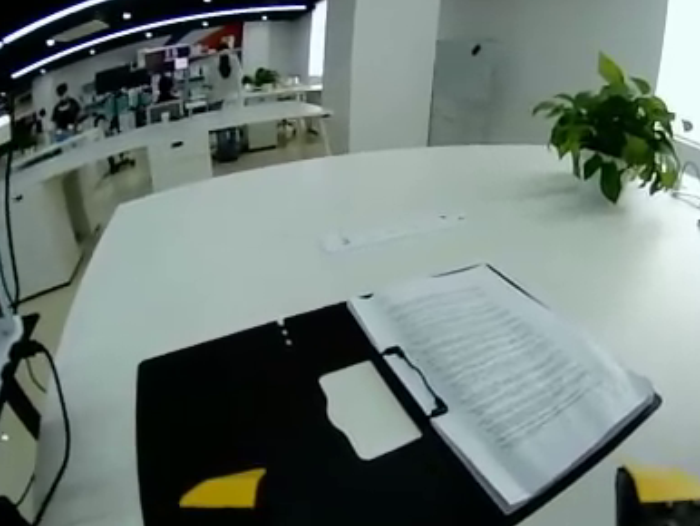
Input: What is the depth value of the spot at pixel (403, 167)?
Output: The spot at pixel (403, 167) sits about 102.1 cm away.
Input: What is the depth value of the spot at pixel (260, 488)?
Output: The spot at pixel (260, 488) sits about 9.4 cm away.
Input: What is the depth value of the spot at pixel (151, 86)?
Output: The spot at pixel (151, 86) sits about 406.1 cm away.
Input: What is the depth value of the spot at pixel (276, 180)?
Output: The spot at pixel (276, 180) sits about 96.2 cm away.
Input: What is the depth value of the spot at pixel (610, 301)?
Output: The spot at pixel (610, 301) sits about 43.8 cm away.
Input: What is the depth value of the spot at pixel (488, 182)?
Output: The spot at pixel (488, 182) sits about 90.8 cm away.
